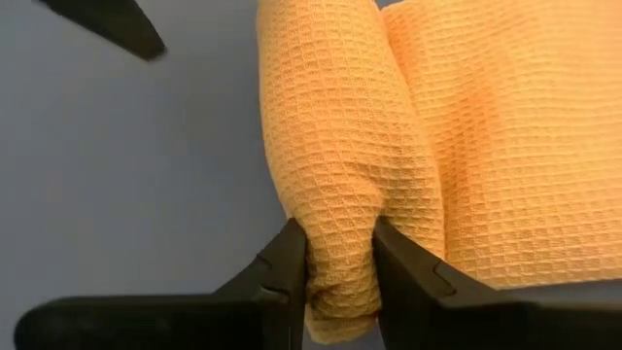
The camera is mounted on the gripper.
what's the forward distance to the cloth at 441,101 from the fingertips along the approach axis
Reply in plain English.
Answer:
In the gripper's forward direction, the gap from the tips to the cloth at 441,101 measures 4.2cm.
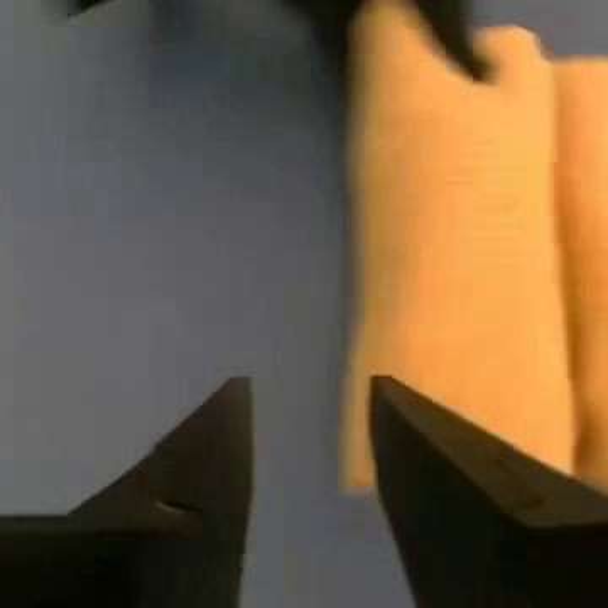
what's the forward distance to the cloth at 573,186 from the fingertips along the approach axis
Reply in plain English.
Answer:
In the gripper's forward direction, the gap from the tips to the cloth at 573,186 measures 6.0cm.
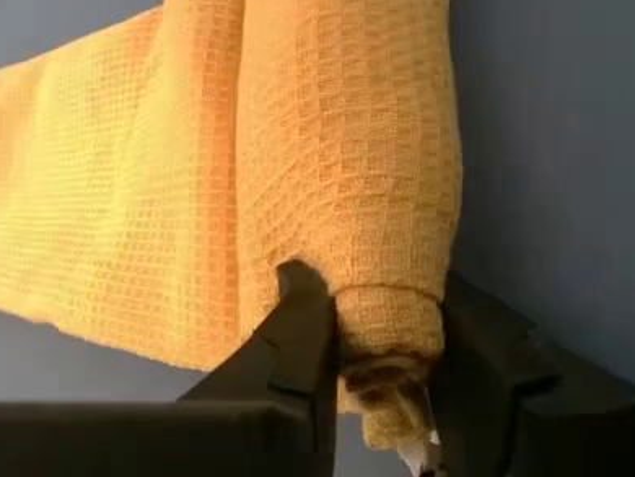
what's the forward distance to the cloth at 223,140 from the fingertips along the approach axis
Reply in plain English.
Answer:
In the gripper's forward direction, the gap from the tips to the cloth at 223,140 measures 3.5cm.
